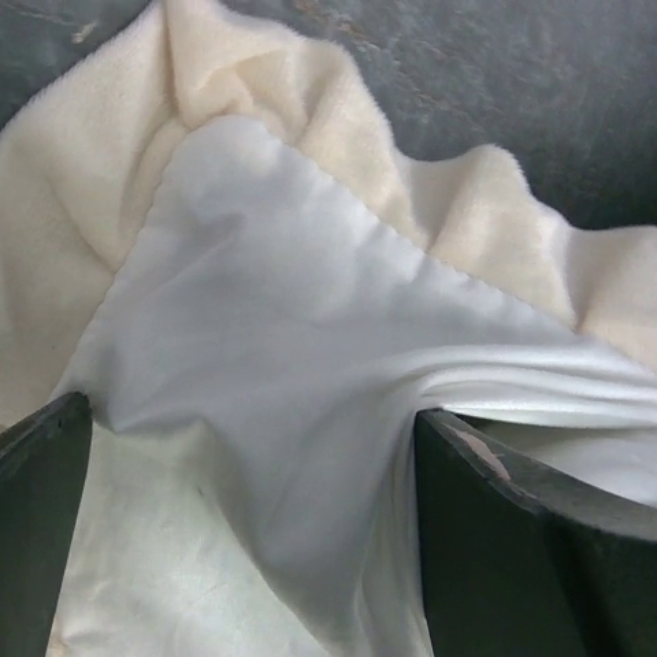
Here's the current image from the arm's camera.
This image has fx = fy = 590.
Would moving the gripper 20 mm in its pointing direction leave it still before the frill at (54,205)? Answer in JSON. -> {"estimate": true}
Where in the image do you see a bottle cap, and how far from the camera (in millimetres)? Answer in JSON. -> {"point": null, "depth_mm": null}
